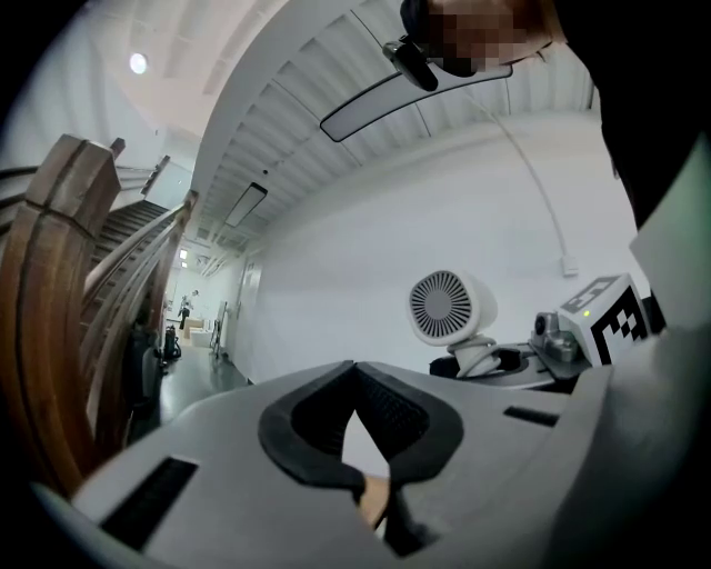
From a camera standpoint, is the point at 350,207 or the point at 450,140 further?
the point at 350,207

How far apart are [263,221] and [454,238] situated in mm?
3313

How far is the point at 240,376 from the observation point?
6.408 ft

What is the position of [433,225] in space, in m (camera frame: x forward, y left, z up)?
(0.960, -0.495, 0.361)

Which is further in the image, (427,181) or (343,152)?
(343,152)

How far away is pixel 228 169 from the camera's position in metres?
1.667

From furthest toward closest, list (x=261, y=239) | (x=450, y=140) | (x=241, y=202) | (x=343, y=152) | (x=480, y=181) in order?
1. (x=261, y=239)
2. (x=241, y=202)
3. (x=343, y=152)
4. (x=450, y=140)
5. (x=480, y=181)

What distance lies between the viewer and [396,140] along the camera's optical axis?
4.150ft

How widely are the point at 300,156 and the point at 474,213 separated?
180.8 centimetres

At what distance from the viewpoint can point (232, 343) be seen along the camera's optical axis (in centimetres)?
296.1

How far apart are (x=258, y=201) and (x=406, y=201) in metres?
1.869

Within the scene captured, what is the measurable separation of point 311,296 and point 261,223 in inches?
96.94

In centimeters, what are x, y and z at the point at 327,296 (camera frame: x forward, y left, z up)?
(143.2, 23.7, -11.7)

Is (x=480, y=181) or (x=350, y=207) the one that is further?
(x=350, y=207)

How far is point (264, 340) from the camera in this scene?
2.024 meters

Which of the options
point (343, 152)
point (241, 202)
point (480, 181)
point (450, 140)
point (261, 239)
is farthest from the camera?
point (261, 239)

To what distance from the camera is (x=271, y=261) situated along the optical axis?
2359 millimetres

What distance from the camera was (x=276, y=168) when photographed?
173.4 cm

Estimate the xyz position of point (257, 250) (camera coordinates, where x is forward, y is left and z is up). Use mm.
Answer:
(2937, 1875, 619)

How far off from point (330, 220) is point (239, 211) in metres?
1.631

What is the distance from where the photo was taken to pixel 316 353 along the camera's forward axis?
137.6 centimetres

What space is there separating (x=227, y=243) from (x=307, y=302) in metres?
3.693

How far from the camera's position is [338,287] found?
137.4 centimetres
